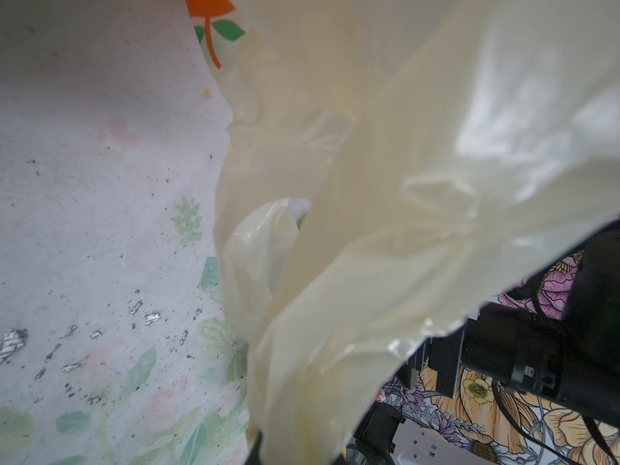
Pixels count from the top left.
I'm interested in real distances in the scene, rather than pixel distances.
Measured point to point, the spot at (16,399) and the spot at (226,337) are 14 cm apart.
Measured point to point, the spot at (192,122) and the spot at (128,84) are 4 cm apart.
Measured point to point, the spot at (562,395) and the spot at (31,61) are 36 cm apart.
